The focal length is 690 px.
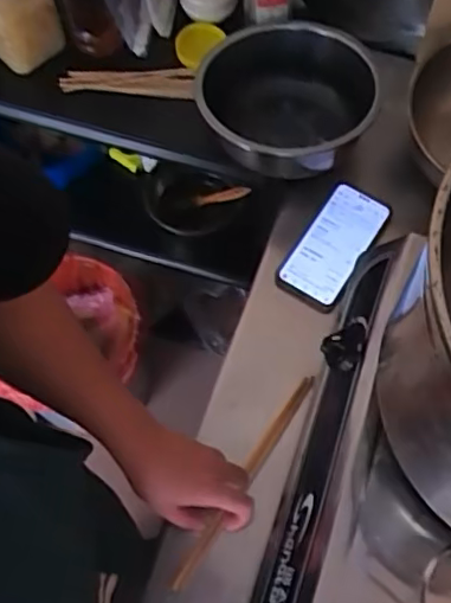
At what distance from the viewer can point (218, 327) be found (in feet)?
4.915

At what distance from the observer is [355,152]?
0.930 metres

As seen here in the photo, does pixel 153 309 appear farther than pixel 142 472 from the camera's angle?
Yes

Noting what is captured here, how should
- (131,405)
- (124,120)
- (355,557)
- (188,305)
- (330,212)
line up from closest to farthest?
(131,405)
(355,557)
(330,212)
(124,120)
(188,305)

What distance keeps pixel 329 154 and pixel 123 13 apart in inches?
14.33

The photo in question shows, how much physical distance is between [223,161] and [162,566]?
505 mm

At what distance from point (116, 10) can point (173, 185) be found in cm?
38.4

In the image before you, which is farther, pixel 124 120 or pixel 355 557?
pixel 124 120

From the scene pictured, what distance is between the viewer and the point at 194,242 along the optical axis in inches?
47.22

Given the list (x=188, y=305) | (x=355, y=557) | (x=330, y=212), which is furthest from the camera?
(x=188, y=305)

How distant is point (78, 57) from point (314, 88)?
0.333 m

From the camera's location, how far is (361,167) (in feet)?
3.085

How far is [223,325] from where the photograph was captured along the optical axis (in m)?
1.498

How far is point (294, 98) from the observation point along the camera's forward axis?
95.8cm

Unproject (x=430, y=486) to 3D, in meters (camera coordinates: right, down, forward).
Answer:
(0.181, 0.164, 0.591)

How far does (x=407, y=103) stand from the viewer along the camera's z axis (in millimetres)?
892

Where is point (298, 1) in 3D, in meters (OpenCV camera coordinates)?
(0.105, -0.425, 0.988)

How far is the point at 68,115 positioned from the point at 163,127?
0.142 meters

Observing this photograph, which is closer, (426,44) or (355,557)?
(355,557)

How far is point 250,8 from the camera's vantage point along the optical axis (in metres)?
0.930

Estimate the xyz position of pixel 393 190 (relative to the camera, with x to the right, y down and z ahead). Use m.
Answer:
(0.232, -0.153, 0.940)

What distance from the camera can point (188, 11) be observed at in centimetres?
97.7

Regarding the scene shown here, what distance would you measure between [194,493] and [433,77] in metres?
0.615
